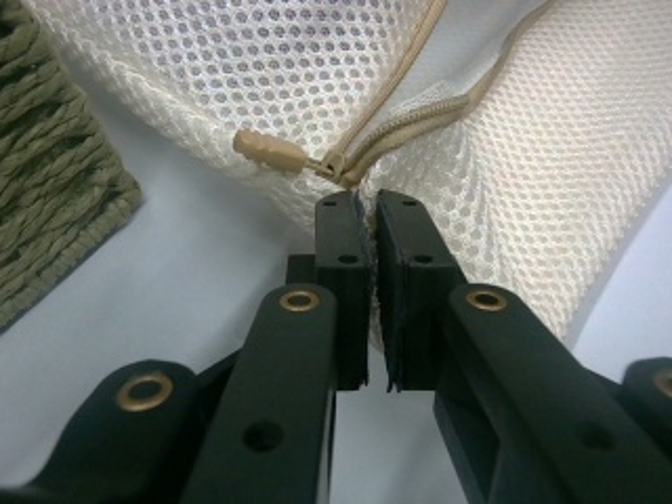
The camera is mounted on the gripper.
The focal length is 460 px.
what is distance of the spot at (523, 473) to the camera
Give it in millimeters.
Close to 44 mm.
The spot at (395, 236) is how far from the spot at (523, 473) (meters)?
Straight line: 0.039 m.
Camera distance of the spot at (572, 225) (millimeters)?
Roughly 139 mm.
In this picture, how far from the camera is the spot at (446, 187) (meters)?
I'd estimate 0.106 m.
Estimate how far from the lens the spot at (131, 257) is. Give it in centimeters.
Roughly 13.4 cm.
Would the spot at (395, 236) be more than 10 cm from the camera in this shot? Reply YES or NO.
NO.
